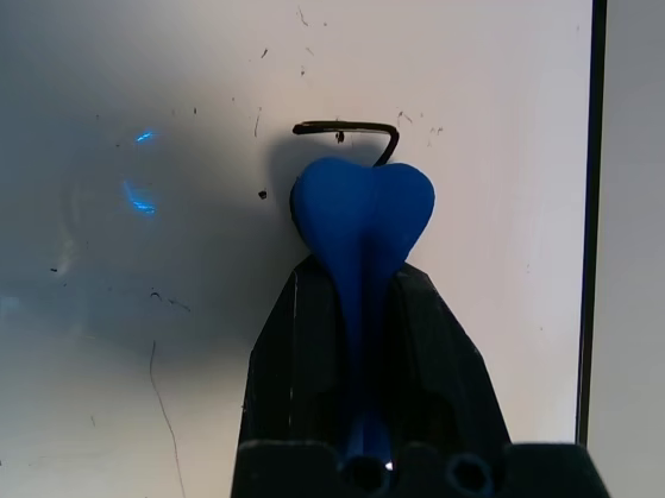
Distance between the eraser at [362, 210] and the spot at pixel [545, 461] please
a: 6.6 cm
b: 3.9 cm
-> a: 6.6 cm
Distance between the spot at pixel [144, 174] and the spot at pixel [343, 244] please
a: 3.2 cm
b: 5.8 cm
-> b: 5.8 cm
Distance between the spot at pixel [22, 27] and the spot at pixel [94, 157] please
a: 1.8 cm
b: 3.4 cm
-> b: 3.4 cm
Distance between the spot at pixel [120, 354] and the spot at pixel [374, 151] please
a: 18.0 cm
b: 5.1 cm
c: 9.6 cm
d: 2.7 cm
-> c: 9.6 cm
